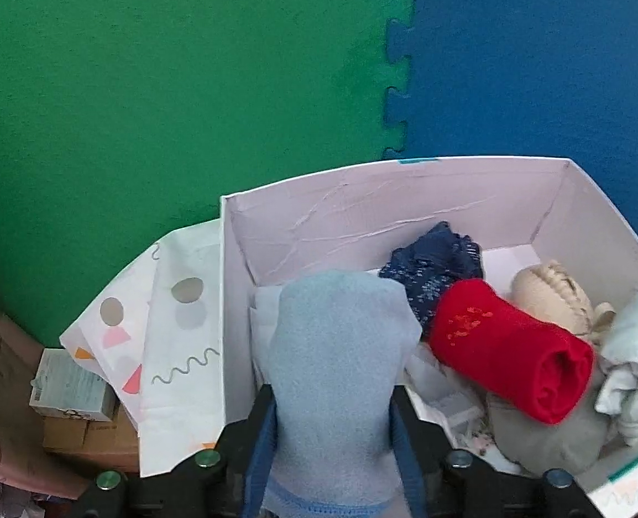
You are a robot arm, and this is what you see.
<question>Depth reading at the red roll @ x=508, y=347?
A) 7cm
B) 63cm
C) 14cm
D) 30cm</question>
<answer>C</answer>
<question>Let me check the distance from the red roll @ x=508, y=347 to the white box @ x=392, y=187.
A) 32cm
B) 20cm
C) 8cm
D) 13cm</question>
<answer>D</answer>
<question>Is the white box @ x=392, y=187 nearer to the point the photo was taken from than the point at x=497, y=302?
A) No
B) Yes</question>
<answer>A</answer>
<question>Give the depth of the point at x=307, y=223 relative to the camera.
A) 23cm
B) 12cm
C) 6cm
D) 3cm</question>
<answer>A</answer>
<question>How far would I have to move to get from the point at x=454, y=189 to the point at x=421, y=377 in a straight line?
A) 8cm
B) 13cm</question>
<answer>B</answer>
